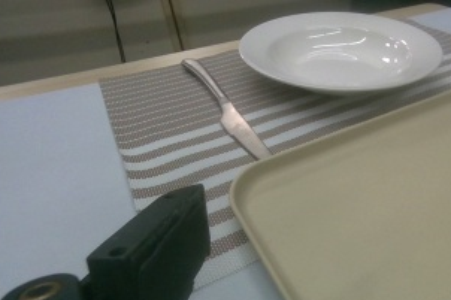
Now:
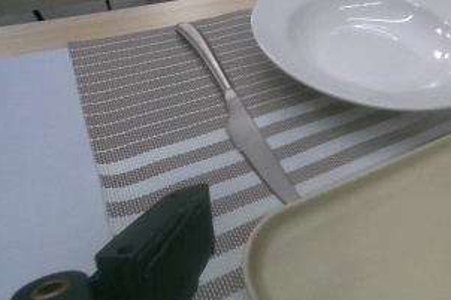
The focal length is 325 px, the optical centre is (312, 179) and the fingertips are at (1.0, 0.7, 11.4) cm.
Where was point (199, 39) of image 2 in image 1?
[200, 68]
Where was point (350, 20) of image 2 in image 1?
[317, 47]
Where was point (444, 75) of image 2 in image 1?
[393, 73]
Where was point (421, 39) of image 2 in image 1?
[375, 53]
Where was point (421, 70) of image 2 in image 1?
[376, 73]
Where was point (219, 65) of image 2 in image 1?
[215, 84]
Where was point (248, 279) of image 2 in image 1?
[236, 209]
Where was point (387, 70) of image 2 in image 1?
[349, 76]
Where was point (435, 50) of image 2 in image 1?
[385, 57]
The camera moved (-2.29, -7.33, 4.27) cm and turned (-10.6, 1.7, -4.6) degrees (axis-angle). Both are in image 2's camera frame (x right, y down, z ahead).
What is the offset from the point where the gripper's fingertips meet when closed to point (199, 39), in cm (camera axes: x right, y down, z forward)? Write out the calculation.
Match in image 1: (200, 68)
Lens distortion: small
With the camera's turn undone = (200, 68) rotated by (10.6, -1.7, 4.6) degrees = (191, -17)
Disparity in y = -17 - 39 = -56 px
Pixels from centre = -17 - 179 = -196 px
Depth = (focal length * move down - pixels from centre * move ahead) / disparity = (325 * (-7.33) - (-196) * 4.27) / (-56) = (-2382.25 - (-836.92)) / (-56) = -1545.33 / (-56) = 27.6 cm
Right of the camera = (x - centre x) * depth / focal length = (199 - 312) * 27.6 / 325 = -9.6 cm
Down from the camera = (y - centre y) * depth / focal length = (39 - 179) * 27.6 / 325 = -11.9 cm
From the fingertips = (right, down, depth) - fingertips = (-9.6, -11.9, 27.6) - (1.0, 0.7, 11.4) = (-10.6, -12.6, 16.2) cm
Between the fingers? no
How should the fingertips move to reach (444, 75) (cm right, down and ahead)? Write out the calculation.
Match in image 1: (393, 73)
Lens distortion: small
With the camera's turn undone = (393, 73) rotated by (10.6, -1.7, 4.6) degrees = (400, 10)
Disparity in y = 10 - 75 = -65 px
Pixels from centre = 10 - 179 = -169 px
Depth = (focal length * move down - pixels from centre * move ahead) / disparity = (325 * (-7.33) - (-169) * 4.27) / (-65) = (-2382.25 - (-721.63)) / (-65) = -1660.62 / (-65) = 25.5 cm
Right of the camera = (x - centre x) * depth / focal length = (444 - 312) * 25.5 / 325 = 10.4 cm
Down from the camera = (y - centre y) * depth / focal length = (75 - 179) * 25.5 / 325 = -8.2 cm
From the fingertips = (right, down, depth) - fingertips = (10.4, -8.2, 25.5) - (1.0, 0.7, 11.4) = (9.4, -8.9, 14.1) cm
Between the fingers? no
